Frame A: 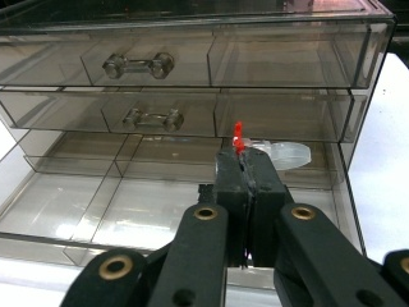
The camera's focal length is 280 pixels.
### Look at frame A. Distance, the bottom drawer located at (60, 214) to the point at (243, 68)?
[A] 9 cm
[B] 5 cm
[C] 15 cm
C

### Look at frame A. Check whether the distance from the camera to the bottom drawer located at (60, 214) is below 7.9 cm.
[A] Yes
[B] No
B

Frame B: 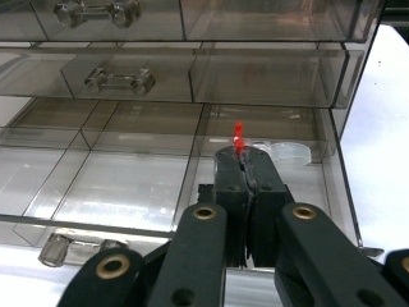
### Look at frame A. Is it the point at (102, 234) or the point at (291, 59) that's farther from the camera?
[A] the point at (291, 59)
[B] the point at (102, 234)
B

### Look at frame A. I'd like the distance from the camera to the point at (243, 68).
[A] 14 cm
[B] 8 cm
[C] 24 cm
A

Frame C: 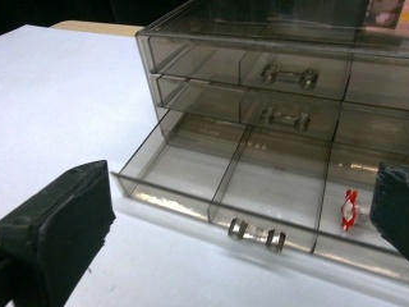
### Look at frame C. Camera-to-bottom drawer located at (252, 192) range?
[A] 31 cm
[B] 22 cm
B

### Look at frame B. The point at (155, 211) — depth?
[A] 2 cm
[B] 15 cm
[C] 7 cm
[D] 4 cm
B

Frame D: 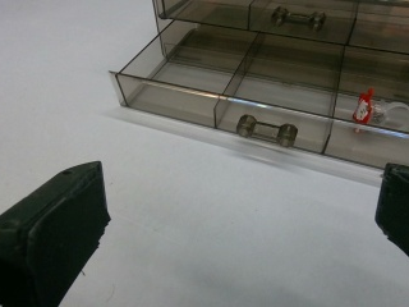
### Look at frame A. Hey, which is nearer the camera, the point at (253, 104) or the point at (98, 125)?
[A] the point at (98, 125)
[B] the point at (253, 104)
B

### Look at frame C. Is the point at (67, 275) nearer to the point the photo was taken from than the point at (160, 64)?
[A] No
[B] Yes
B

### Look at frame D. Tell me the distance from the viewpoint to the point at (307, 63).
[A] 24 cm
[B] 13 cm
A

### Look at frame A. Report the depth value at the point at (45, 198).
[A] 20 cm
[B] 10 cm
A

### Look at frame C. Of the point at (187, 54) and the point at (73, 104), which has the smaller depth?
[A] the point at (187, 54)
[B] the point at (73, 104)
A

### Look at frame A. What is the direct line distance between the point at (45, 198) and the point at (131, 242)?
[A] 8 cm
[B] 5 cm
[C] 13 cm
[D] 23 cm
A

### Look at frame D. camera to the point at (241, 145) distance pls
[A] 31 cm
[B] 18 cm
B

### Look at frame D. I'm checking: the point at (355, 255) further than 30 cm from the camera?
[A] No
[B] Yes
A

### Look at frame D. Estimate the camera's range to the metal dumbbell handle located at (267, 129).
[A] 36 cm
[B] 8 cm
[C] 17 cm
C

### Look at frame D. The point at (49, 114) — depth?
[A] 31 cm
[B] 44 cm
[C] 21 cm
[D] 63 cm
C

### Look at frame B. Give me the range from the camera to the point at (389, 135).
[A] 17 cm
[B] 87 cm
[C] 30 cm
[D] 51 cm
A

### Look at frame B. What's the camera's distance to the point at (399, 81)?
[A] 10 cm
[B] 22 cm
B

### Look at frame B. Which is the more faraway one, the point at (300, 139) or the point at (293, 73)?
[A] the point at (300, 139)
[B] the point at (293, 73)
A

